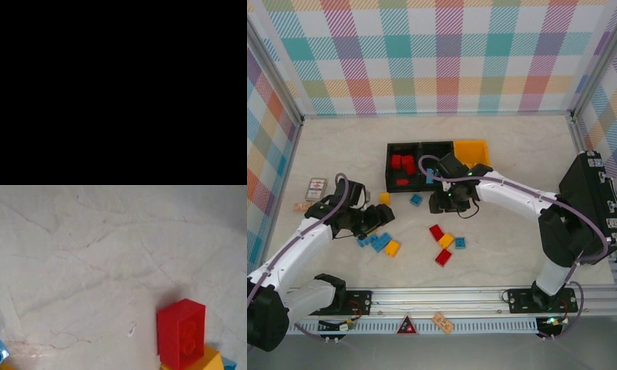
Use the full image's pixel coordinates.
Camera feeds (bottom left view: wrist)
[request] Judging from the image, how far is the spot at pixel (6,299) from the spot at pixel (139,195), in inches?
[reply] 4.3 in
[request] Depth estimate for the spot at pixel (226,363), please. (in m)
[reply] 0.307 m
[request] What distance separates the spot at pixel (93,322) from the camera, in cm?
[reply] 20.9 cm
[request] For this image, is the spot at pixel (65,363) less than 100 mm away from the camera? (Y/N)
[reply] N
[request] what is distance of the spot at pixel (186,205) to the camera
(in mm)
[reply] 240 mm
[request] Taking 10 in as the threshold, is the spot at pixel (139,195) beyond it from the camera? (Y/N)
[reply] N
